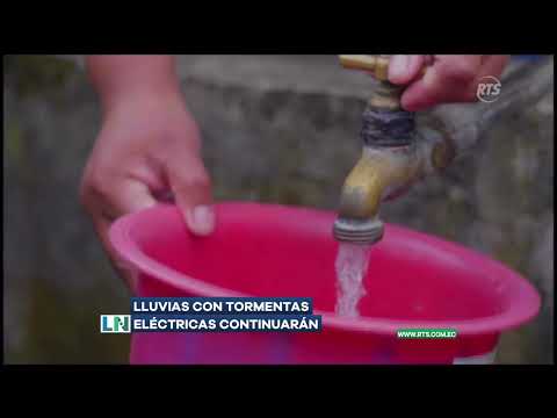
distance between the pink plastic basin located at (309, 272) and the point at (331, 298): 23mm
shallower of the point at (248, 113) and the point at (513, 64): The point at (513, 64)
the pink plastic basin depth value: 936mm
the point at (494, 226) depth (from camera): 1014mm
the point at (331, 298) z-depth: 938mm
